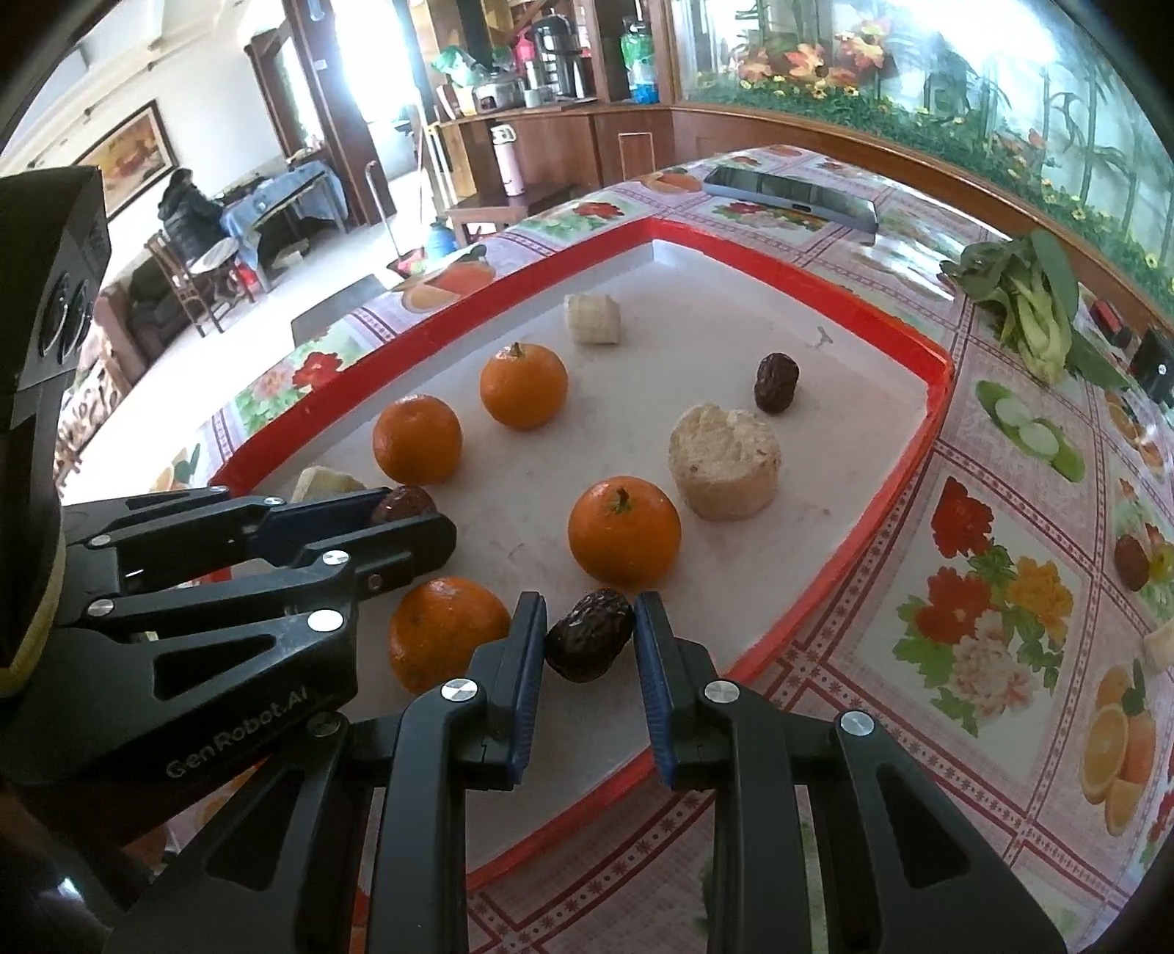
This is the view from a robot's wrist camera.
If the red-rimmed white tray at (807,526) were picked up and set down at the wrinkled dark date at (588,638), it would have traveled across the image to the left.
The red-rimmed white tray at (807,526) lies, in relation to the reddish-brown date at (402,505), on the right side of it in the image.
